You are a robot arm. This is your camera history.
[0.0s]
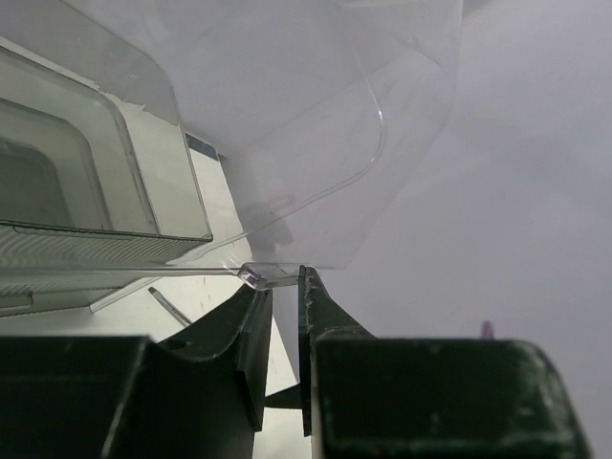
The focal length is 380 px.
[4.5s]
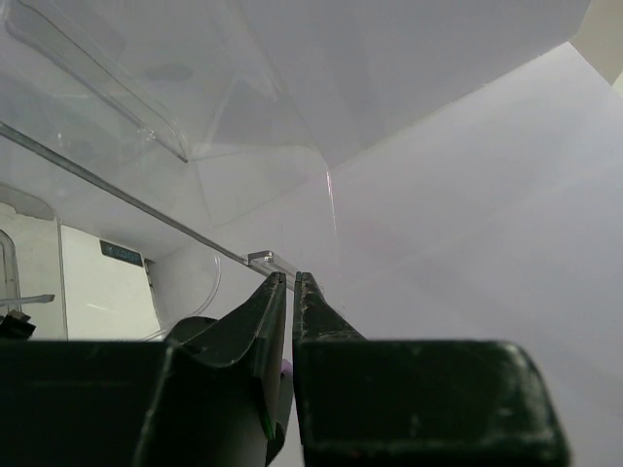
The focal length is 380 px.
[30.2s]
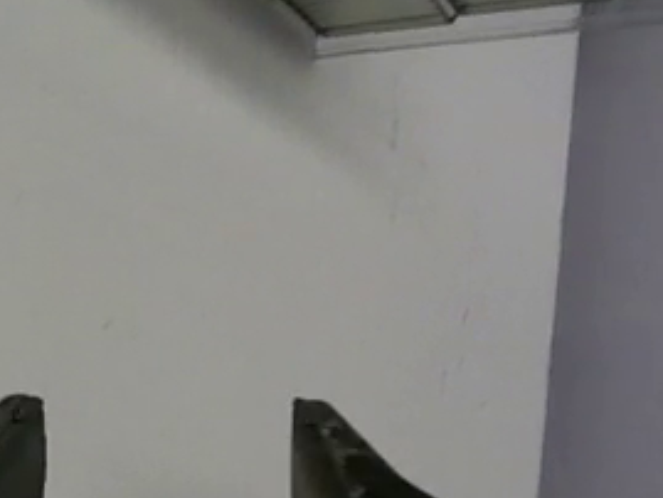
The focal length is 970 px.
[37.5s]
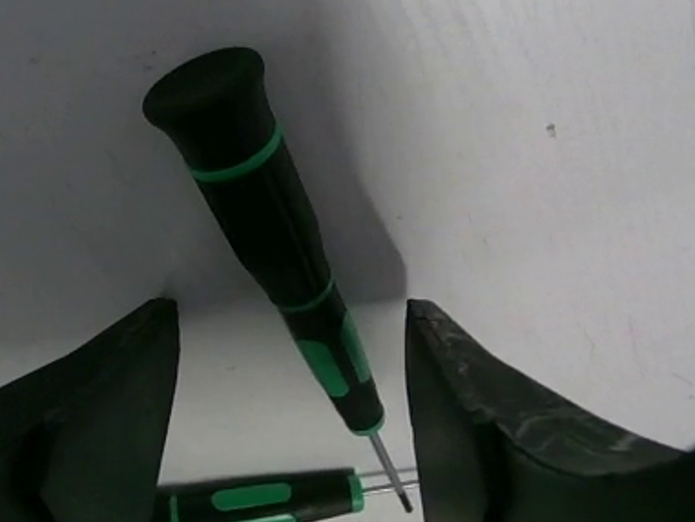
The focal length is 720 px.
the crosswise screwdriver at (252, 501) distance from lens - 19.0 cm
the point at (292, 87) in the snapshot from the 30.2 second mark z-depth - 35.7 cm
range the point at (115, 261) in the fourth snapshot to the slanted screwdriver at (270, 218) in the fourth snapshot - 3.7 cm
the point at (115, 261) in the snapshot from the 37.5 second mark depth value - 13.8 cm
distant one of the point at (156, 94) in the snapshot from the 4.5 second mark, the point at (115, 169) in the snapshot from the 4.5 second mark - The point at (115, 169) in the snapshot from the 4.5 second mark
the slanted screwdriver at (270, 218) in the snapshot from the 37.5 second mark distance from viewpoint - 12.2 cm
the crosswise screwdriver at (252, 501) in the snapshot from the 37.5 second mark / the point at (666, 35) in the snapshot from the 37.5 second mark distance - 14.6 cm
